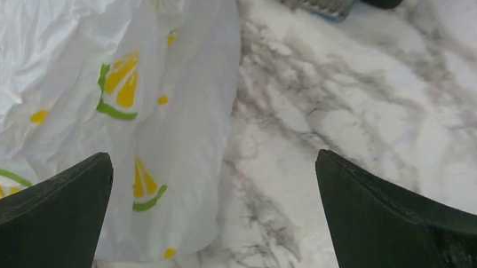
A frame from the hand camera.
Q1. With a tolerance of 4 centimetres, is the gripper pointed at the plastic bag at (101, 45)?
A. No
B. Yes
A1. A.

